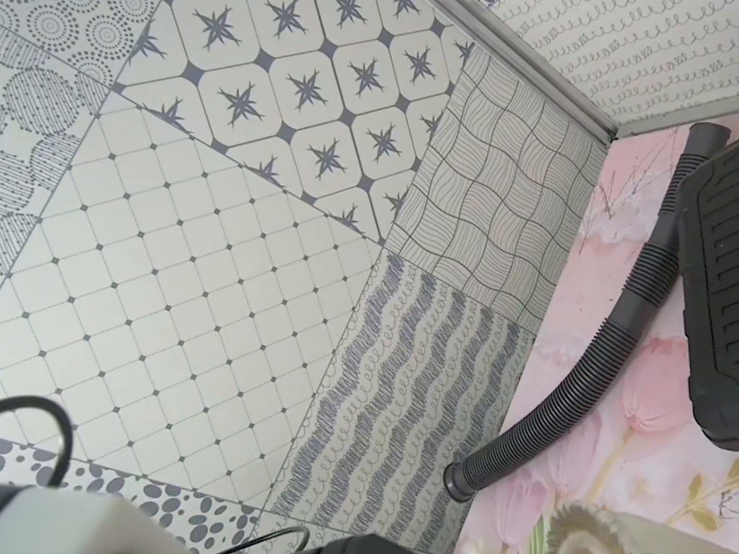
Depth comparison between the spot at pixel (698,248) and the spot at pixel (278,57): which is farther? the spot at pixel (278,57)
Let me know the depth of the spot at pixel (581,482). 0.586 metres
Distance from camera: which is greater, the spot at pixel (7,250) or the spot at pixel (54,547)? the spot at pixel (7,250)
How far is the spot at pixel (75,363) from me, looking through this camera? 0.667 metres
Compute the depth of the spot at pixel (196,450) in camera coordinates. 0.705 metres
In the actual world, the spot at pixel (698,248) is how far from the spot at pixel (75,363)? 0.666 metres
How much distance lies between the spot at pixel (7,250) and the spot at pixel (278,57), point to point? 0.345 metres
